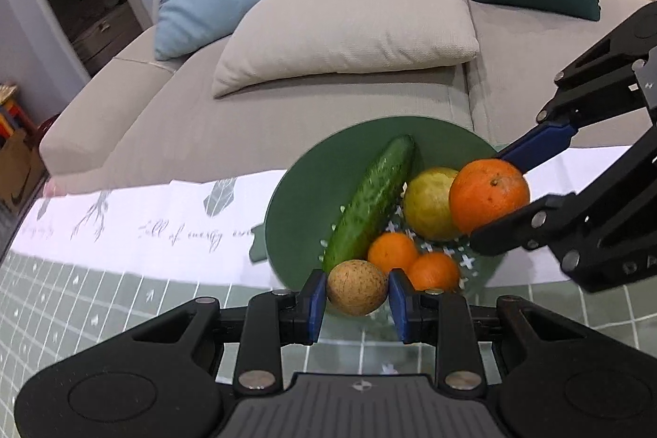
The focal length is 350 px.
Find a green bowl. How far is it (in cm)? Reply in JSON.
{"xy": [308, 199], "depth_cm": 31.7}
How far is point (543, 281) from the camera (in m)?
0.27
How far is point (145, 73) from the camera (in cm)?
77.1
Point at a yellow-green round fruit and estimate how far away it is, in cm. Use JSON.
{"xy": [425, 199], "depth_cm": 28.3}
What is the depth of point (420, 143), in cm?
32.5
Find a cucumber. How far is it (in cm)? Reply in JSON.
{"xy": [365, 216], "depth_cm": 29.4}
